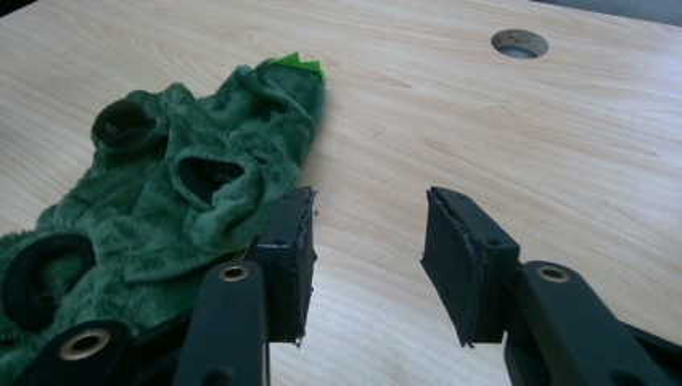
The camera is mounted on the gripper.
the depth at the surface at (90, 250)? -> roughly 191 mm
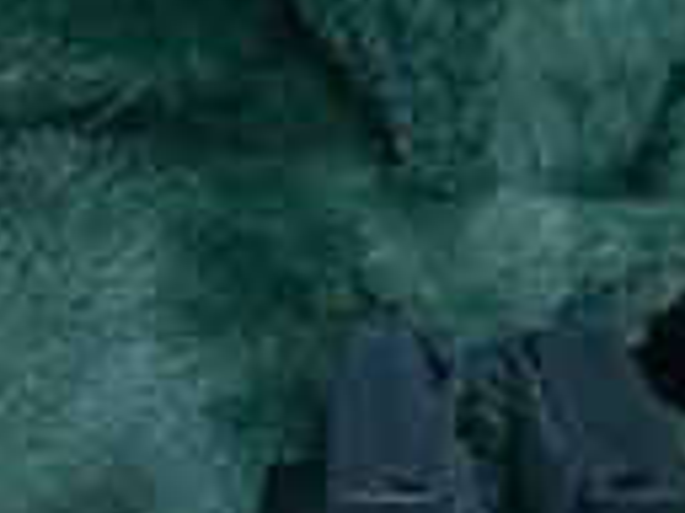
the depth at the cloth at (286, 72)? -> roughly 100 mm
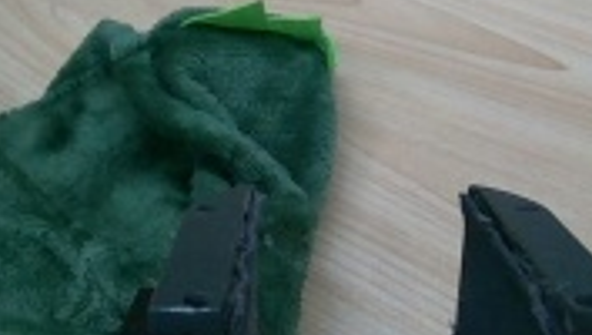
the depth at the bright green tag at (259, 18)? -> roughly 206 mm
